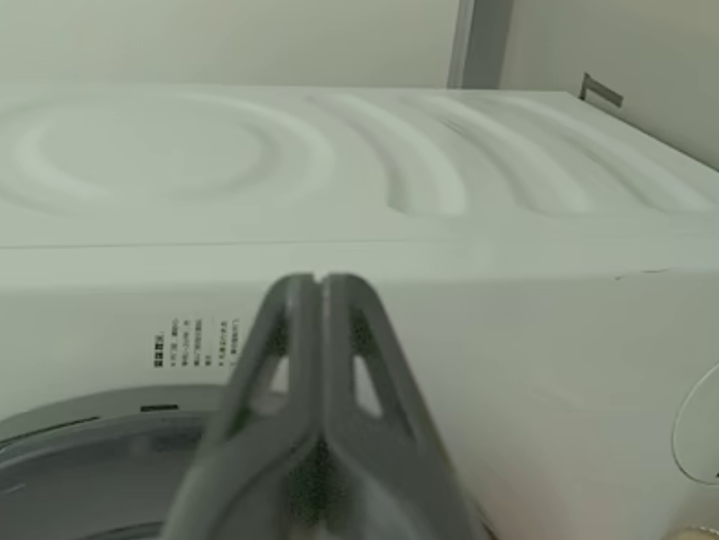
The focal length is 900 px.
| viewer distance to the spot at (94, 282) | 46 centimetres |
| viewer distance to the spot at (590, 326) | 52 centimetres |
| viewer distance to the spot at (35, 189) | 58 centimetres |
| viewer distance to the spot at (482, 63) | 112 centimetres |
